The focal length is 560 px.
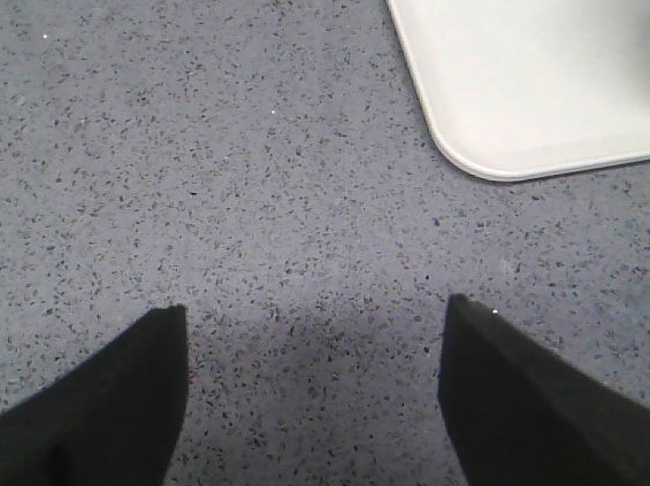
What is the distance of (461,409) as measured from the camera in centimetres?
10.9

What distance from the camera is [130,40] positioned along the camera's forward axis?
30.2 centimetres

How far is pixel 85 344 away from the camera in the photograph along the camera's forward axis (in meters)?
0.24

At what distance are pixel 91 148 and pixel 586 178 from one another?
0.24 metres

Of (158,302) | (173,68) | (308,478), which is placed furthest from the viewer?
(173,68)

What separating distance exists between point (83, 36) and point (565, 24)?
0.27 meters

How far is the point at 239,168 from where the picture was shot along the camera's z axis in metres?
0.27

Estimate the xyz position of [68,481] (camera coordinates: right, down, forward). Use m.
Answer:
(-0.032, 0.030, 0.072)

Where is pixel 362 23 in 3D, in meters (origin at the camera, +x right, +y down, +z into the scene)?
(0.021, -0.123, 0.311)

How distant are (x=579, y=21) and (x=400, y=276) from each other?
0.614 ft

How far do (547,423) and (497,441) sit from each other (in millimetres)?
17

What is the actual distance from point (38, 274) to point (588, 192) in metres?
0.26

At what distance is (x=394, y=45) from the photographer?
0.31m

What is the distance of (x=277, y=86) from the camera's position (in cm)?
29.2

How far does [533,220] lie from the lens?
10.47 inches

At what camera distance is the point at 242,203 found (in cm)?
26.4

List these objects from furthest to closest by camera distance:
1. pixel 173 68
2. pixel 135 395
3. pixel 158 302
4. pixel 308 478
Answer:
1. pixel 173 68
2. pixel 158 302
3. pixel 308 478
4. pixel 135 395

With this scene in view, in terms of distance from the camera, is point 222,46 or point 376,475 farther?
point 222,46

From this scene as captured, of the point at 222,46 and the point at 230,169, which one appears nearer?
the point at 230,169

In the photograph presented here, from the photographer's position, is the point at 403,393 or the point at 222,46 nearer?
the point at 403,393

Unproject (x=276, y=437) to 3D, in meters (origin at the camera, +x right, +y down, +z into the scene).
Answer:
(-0.019, 0.075, 0.225)

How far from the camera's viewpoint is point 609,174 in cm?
27.7

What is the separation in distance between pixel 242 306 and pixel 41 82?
0.16 metres
